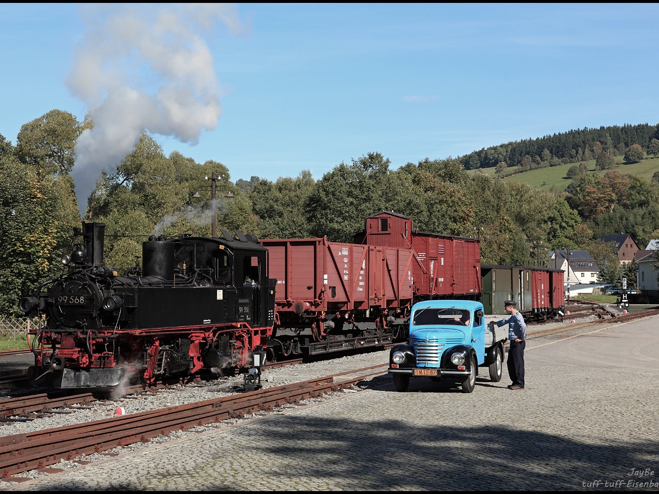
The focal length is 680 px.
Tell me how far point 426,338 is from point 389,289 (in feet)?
32.9

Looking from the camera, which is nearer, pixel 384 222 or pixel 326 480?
pixel 326 480

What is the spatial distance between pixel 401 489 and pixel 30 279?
28.5 meters

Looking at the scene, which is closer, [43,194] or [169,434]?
[169,434]

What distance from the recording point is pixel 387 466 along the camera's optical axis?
8341 millimetres

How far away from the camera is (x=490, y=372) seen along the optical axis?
15.5 metres

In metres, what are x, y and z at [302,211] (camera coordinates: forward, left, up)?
(75.09, 3.02, 3.95)

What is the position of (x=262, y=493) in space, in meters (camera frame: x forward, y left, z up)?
(7.22, 0.71, -2.62)

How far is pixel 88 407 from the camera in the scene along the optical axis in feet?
40.5

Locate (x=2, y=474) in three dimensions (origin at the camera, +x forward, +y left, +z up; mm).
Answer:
(7670, 3725, -2595)

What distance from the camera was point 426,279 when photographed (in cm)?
2668

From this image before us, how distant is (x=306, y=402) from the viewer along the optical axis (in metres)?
13.0

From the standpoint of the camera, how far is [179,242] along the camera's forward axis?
15.4m

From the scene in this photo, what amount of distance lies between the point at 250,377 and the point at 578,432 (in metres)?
6.59

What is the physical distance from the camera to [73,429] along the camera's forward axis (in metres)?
9.81

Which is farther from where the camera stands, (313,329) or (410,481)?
(313,329)

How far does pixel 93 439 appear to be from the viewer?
8.97 metres

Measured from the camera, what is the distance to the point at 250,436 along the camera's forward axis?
9982 mm

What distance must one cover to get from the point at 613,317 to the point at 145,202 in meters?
33.7

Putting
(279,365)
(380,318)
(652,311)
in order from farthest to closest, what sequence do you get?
1. (652,311)
2. (380,318)
3. (279,365)

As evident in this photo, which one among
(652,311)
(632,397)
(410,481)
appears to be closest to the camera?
(410,481)

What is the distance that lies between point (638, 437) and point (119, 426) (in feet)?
24.9

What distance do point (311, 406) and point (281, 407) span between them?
556mm
